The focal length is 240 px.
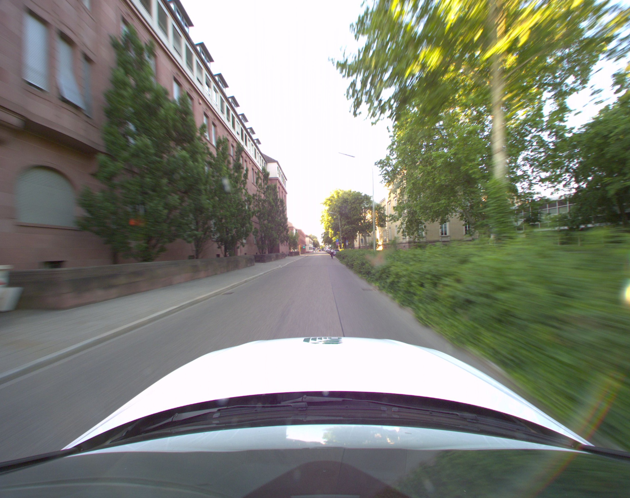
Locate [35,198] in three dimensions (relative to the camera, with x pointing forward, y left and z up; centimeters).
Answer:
(841, 1013, 173)

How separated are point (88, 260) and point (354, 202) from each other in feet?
83.3

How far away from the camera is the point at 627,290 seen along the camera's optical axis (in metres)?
2.64

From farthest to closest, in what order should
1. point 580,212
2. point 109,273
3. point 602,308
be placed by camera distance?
point 580,212
point 109,273
point 602,308

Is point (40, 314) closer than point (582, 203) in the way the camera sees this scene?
Yes

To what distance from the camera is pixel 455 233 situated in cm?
4971

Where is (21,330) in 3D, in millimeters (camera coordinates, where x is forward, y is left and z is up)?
(4793, 6060, -1662)

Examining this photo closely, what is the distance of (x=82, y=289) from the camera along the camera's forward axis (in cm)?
673

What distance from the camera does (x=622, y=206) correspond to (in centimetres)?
3199

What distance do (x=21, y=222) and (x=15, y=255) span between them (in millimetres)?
1090

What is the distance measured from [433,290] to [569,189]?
49875mm

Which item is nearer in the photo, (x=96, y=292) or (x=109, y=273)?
(x=96, y=292)

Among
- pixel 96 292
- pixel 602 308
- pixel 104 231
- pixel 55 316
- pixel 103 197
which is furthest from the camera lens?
pixel 104 231

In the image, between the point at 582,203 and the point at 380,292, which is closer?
the point at 380,292

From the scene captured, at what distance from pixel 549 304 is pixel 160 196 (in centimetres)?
1253

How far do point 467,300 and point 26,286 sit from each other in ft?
34.5

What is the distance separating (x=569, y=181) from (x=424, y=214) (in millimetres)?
30795

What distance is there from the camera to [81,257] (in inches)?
379

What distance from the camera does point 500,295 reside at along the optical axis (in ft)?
11.4

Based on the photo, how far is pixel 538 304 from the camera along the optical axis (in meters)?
3.03

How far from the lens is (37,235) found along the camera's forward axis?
26.8 ft

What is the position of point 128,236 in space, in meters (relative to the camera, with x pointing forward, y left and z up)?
(9.53, 7.73, 0.45)

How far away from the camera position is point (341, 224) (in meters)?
54.6
